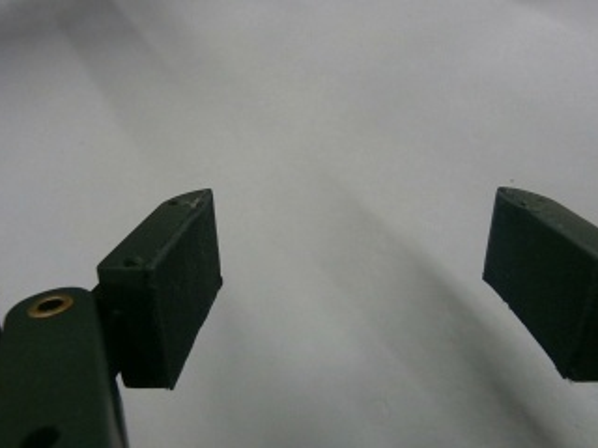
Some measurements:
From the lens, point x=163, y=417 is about 14.0 centimetres away.
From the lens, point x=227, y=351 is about 14.4 centimetres away.
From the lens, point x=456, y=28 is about 18.1 centimetres away.
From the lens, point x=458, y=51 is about 17.4 centimetres away.
